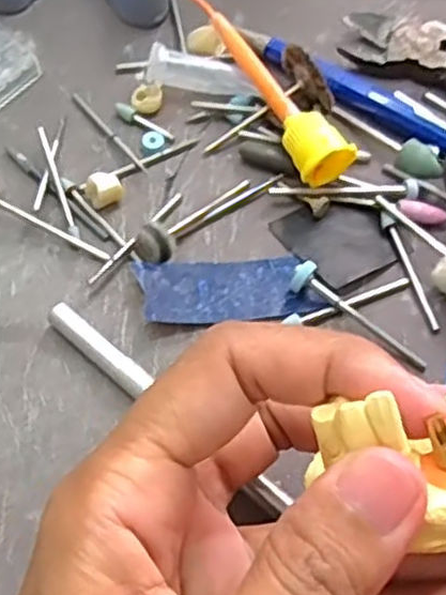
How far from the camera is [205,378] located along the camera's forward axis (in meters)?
0.14

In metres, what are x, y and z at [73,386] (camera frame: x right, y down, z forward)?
(-0.043, 0.026, 0.214)

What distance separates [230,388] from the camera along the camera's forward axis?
145 mm

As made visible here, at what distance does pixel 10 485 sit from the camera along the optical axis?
7.85 inches

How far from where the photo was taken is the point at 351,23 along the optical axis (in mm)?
281

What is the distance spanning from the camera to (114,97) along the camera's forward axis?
10.42 inches

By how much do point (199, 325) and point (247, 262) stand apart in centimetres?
2.7

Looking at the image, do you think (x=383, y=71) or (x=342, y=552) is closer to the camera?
(x=342, y=552)

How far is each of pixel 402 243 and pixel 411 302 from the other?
0.02 meters

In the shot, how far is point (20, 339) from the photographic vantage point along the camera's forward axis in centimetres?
22.0

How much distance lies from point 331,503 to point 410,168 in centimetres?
14.9

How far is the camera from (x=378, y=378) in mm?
140

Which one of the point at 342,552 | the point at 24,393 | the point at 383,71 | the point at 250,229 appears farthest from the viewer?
the point at 383,71

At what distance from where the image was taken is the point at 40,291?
229mm

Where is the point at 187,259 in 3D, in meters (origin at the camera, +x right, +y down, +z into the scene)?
(-0.011, -0.011, 0.237)

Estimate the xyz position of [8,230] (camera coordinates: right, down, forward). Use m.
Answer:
(-0.068, -0.021, 0.238)

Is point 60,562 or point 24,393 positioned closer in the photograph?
point 60,562

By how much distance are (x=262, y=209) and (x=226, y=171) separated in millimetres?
19

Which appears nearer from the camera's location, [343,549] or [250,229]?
[343,549]

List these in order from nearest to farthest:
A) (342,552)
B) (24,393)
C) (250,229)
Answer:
(342,552) → (24,393) → (250,229)

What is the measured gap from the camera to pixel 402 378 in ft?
0.46

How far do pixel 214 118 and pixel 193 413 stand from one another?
0.14 meters

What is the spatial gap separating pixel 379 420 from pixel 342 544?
2.3cm
